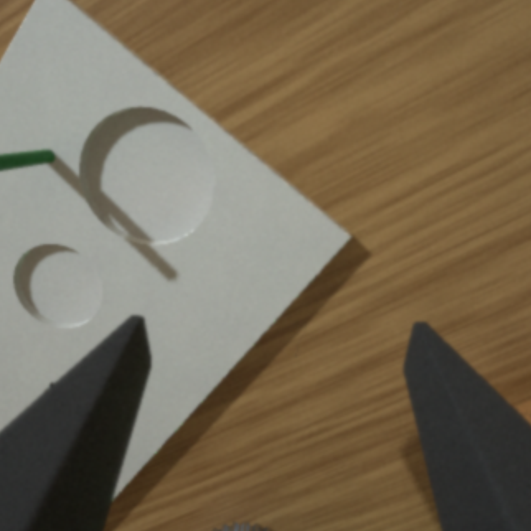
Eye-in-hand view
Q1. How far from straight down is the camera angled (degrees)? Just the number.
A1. 18

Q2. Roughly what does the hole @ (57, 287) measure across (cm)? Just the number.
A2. 3

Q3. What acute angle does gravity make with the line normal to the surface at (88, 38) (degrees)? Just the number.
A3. 0

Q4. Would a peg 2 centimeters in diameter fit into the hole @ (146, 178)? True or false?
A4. true

